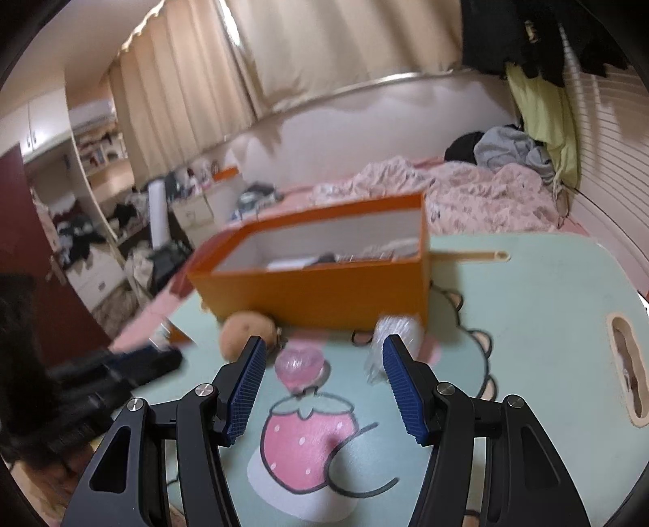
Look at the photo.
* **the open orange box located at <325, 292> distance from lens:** 17.8 centimeters
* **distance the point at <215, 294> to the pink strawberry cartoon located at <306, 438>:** 16.8 centimeters
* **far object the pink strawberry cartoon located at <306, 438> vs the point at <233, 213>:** The point at <233, 213>
